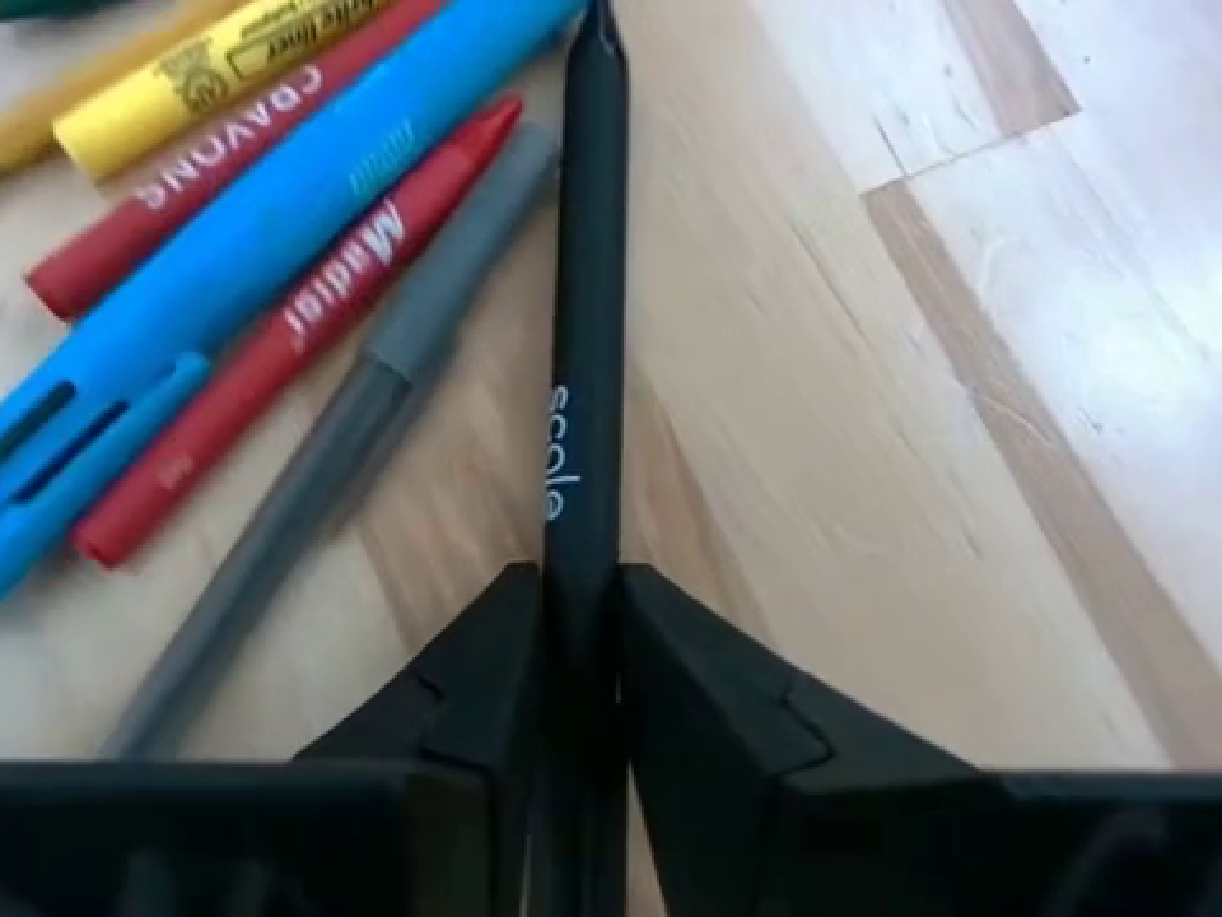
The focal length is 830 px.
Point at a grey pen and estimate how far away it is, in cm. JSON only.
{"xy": [390, 380], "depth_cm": 8.5}
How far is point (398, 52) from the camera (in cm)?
8.8
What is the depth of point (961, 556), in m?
0.091
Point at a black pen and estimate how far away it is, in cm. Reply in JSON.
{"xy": [579, 844], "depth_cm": 8.0}
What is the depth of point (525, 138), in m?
0.090
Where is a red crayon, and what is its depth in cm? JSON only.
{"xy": [334, 294], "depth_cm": 8.5}
